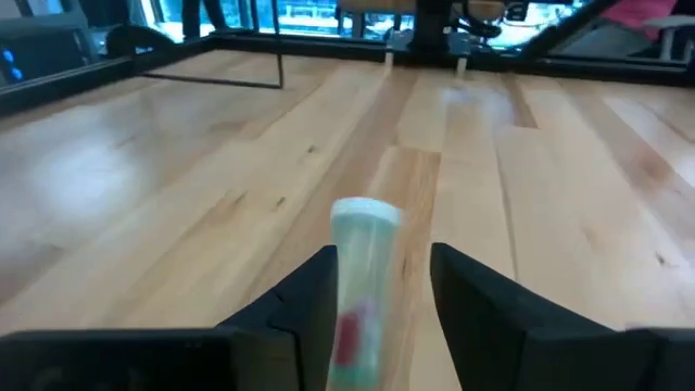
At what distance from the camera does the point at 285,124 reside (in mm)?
362

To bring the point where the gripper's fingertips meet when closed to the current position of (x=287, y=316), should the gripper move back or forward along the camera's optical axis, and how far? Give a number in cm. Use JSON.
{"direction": "back", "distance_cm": 4.7}

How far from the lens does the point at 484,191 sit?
0.851ft

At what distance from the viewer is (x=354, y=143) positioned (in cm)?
32.5

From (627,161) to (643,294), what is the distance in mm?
187

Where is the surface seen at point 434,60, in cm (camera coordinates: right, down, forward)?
(13.5, -22.4, 56.6)

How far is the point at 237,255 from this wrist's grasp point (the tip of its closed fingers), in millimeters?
112

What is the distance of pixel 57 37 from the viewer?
100.17 inches

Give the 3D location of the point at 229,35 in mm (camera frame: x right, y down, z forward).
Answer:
(-229, -309, 659)

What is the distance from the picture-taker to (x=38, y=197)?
236mm

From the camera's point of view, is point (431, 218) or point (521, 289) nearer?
point (521, 289)

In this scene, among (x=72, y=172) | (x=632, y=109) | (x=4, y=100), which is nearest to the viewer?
(x=72, y=172)

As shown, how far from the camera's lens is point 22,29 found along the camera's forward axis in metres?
2.39

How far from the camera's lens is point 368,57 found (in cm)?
60.1

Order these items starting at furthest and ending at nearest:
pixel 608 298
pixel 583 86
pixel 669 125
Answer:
pixel 583 86
pixel 669 125
pixel 608 298

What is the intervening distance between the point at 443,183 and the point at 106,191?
0.24 metres

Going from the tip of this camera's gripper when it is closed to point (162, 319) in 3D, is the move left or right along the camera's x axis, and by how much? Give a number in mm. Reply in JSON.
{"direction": "left", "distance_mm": 95}

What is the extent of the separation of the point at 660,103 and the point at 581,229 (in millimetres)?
398

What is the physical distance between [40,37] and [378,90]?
312.8 cm

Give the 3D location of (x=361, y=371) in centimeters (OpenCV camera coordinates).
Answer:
(0.4, 6.7, 13.7)

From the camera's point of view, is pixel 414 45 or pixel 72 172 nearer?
pixel 72 172

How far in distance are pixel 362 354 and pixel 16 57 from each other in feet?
10.91

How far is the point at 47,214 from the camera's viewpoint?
0.22 metres

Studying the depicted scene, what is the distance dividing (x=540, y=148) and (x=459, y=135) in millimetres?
75

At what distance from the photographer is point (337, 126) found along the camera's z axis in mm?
361

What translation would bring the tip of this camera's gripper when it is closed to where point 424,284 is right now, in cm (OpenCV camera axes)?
(2.7, 2.4, 7.1)

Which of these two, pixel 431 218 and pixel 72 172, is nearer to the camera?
pixel 431 218
